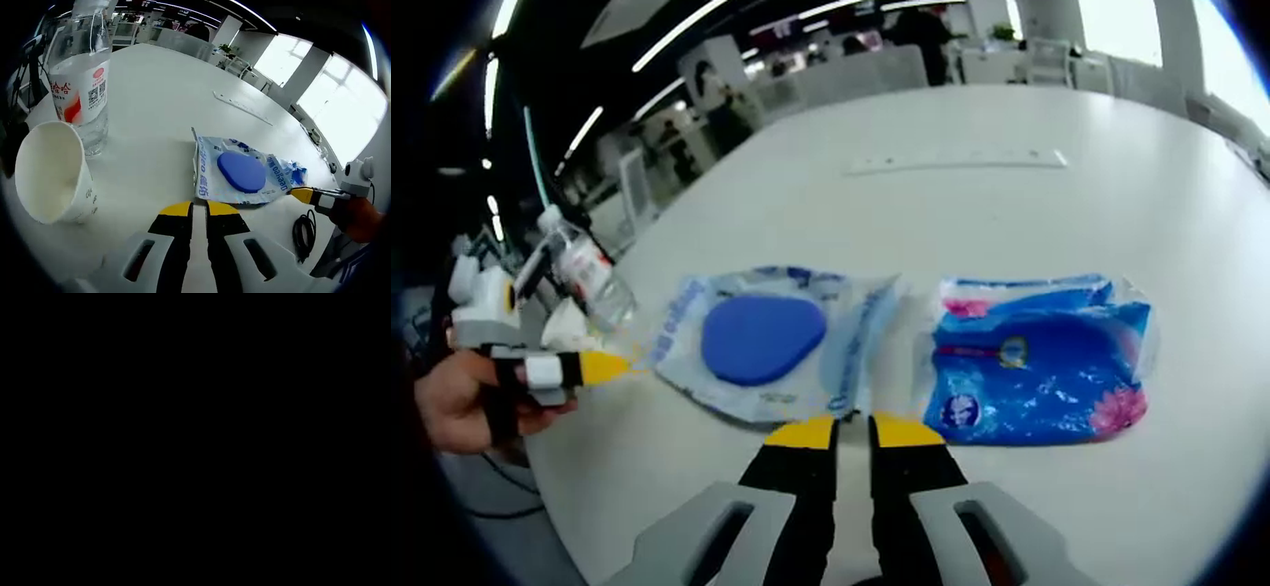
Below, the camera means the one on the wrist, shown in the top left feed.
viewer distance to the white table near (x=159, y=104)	237 millimeters
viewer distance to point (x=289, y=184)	208 millimeters
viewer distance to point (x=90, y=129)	87 millimeters
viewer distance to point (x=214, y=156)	197 millimeters
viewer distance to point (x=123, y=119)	175 millimeters
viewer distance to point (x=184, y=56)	625 millimeters
